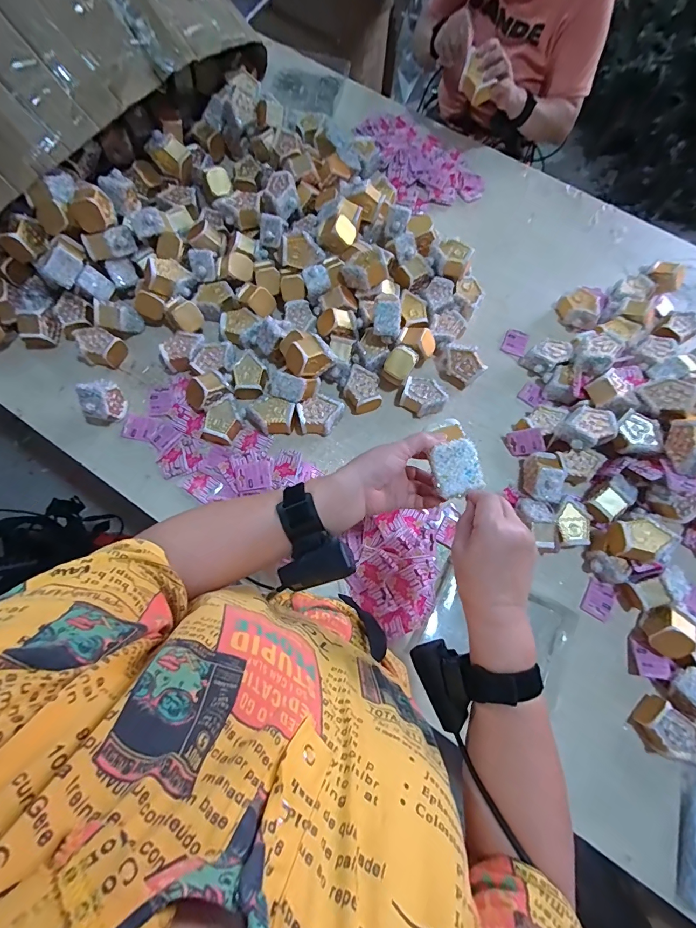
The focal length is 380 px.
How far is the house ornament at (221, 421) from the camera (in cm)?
69.0
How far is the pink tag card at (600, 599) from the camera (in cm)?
64.2
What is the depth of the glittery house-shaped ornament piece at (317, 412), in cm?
70.6
